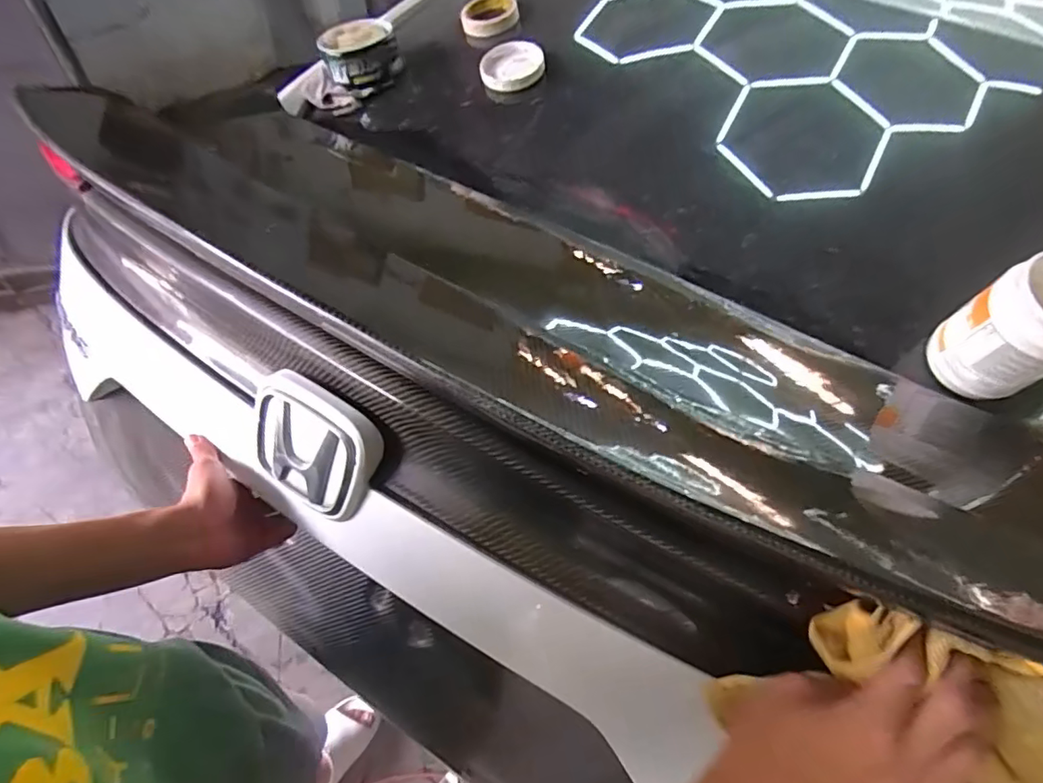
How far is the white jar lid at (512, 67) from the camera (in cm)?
84.6
